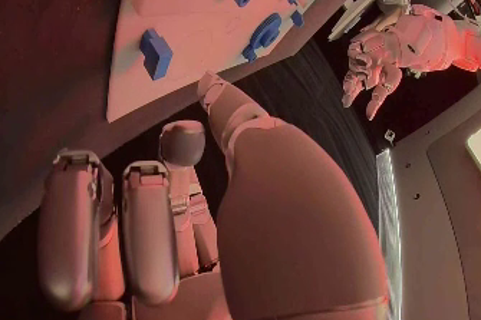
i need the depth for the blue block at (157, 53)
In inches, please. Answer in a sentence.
Seen from the camera, the blue block at (157, 53) lies at a depth of 4.9 in.
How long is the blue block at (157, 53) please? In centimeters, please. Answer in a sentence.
Tip to tip, the blue block at (157, 53) measures about 3.1 cm.
